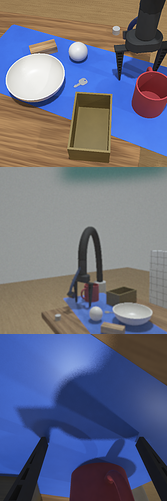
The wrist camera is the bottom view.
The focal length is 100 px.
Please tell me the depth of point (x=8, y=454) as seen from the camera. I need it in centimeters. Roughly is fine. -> 12
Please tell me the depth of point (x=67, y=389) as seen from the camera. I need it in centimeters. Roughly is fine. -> 7
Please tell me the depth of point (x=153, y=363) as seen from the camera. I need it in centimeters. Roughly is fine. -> 6
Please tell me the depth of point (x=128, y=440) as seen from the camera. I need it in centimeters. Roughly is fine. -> 11
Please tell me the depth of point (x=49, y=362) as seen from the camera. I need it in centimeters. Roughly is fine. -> 6
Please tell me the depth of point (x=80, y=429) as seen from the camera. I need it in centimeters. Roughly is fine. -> 10
